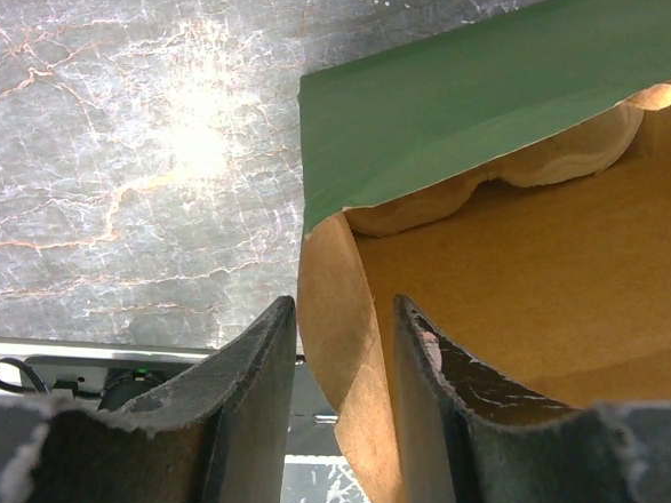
Does the gap between the lens and point <76, 48> exceed 69 cm?

nope

Report the depth value at point <485, 396>. Tell me briefly.

Looks like 7.7 cm.

Depth estimate for point <609, 357>, please. Tell me briefly.

Its depth is about 18.6 cm.

how far away is point <624, 292> from the camera in this shot
Tell me briefly.

Roughly 21.5 cm from the viewpoint.

Who's closer to the camera, point <209, 36> or point <282, 281>? Tell me briefly.

Closer: point <209, 36>

